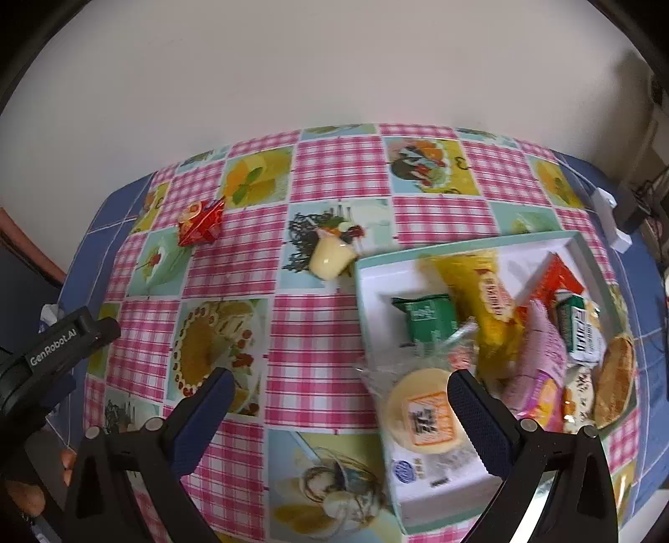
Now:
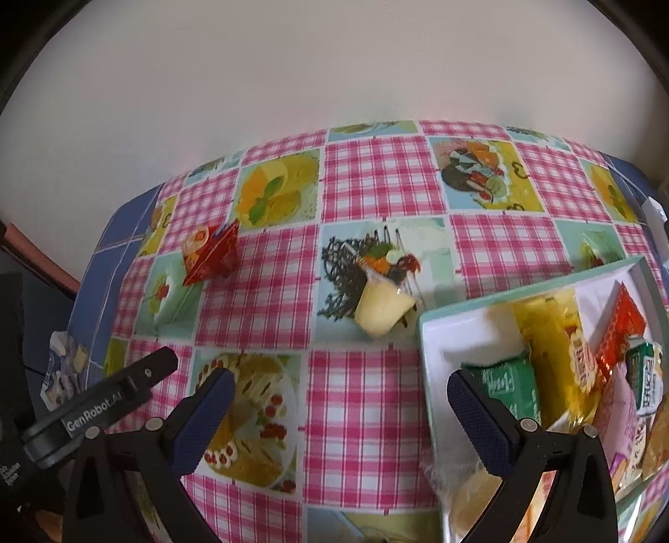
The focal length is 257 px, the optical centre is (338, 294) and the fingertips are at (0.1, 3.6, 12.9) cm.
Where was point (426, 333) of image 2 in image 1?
[364, 278]
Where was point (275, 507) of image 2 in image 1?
[241, 432]
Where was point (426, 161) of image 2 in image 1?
[379, 155]
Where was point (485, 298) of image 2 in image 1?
[411, 250]
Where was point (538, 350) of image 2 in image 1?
[460, 293]
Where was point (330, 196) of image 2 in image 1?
[298, 183]
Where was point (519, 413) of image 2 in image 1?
[441, 338]
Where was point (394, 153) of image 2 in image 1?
[354, 150]
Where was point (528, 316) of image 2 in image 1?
[450, 267]
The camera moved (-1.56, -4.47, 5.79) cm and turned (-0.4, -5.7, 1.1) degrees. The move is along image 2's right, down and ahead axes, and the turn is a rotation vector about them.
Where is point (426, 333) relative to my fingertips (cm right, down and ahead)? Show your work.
Match in image 1: (364, 278)
Lens distortion: small
Corrected for the turn = (364, 278) rotated by (0.4, 5.7, -1.1) degrees = (390, 275)
Shift in y = 275 - 333 = -58 px
Pixels from centre = 275 - 294 = -19 px
Depth = (focal length · move down - pixels from centre · move ahead) / shift = (257 · (-4.47) - (-19) · 5.79) / (-58) = (-1148.79 - (-110.01)) / (-58) = -1038.78 / (-58) = 17.9 cm
Right of the camera ≈ 6.4 cm
Down from the camera ≈ 2.9 cm
Offset = (right, down, depth) - fingertips = (6.4, 2.9, 17.9) - (0.1, 3.6, 12.9) = (6.3, -0.7, 5.0) cm
Would closing now pinch that exact spot? no
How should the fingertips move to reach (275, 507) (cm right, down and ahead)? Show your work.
Match in image 1: (241, 432)
Lens distortion: too large to triangulate
Estimated depth ≈ 14.7 cm
Right of the camera ≈ -5.0 cm
Down from the camera ≈ 17.0 cm
Offset = (right, down, depth) - fingertips = (-5.0, 17.0, 14.7) - (0.1, 3.6, 12.9) = (-5.1, 13.4, 1.8) cm
Would closing now pinch that exact spot? no
